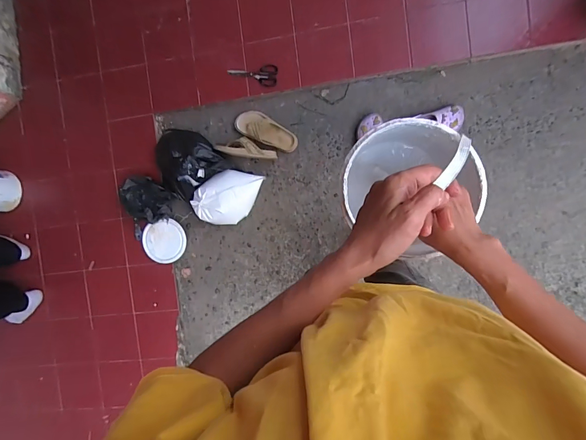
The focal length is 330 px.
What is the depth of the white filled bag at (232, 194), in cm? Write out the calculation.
Opposite edges: (192, 197), (257, 197)
Actual size across the view ≈ 25.5 cm
Size in the image = 257 − 192 = 65 px
Depth = focal length × actual size ÷ size in the image = 330 × 25.5 ÷ 65 = 129.5 cm
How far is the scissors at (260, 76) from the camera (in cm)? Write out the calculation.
Opposite edges: (226, 72), (278, 72)
Actual size across the view ≈ 19.9 cm
Size in the image = 278 − 226 = 52 px
Depth = focal length × actual size ÷ size in the image = 330 × 19.9 ÷ 52 = 126.3 cm
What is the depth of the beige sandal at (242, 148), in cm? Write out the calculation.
Opposite edges: (214, 146), (277, 155)
Actual size across the view ≈ 24.7 cm
Size in the image = √((277 − 214)² + (155 − 146)²) = 64 px
Depth = focal length × actual size ÷ size in the image = 330 × 24.7 ÷ 64 = 127.4 cm
